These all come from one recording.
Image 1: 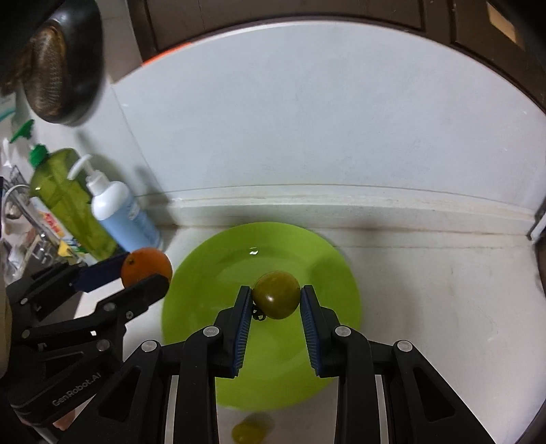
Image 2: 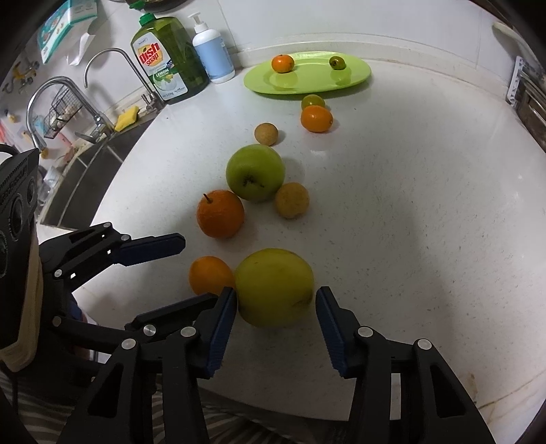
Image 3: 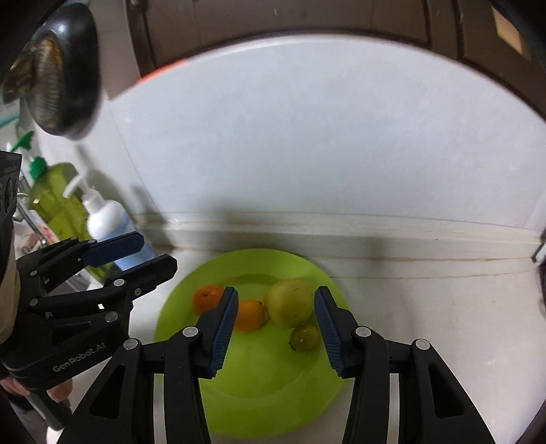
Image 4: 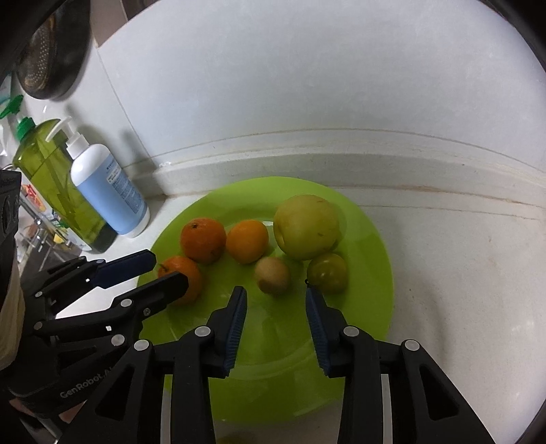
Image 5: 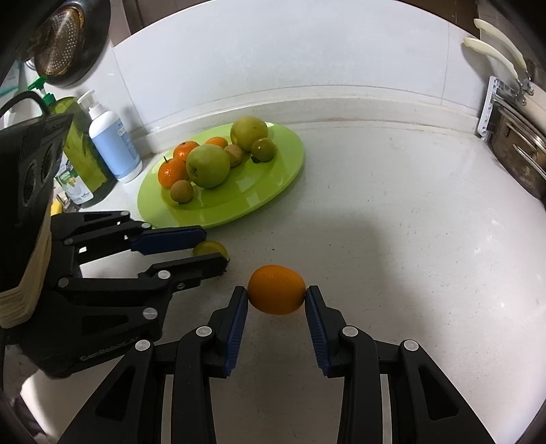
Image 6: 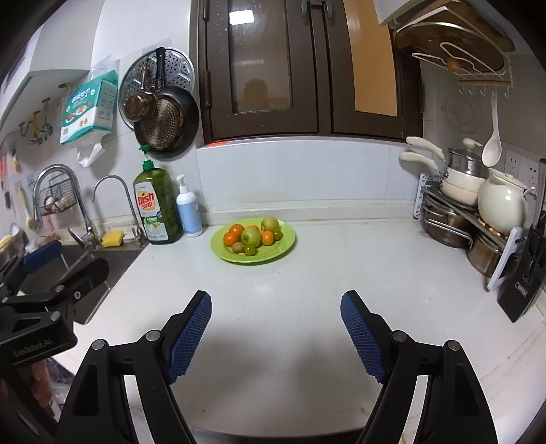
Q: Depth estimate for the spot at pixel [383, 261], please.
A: About 45.0 centimeters.
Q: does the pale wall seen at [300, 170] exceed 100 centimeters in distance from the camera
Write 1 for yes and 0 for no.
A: 0
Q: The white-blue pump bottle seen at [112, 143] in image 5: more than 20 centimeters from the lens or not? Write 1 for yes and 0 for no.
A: 1
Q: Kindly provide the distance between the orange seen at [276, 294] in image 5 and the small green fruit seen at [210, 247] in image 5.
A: About 6.9 centimeters.
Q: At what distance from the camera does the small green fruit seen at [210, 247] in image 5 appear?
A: 15.5 centimeters, roughly.
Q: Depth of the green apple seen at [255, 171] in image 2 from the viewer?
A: The depth is 15.5 centimeters.
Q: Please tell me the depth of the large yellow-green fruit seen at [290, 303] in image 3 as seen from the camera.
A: Looks like 18.5 centimeters.
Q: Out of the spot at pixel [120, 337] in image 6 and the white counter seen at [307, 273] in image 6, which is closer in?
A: The spot at pixel [120, 337] in image 6 is closer to the camera.
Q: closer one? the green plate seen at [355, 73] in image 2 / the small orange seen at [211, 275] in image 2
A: Looks like the small orange.
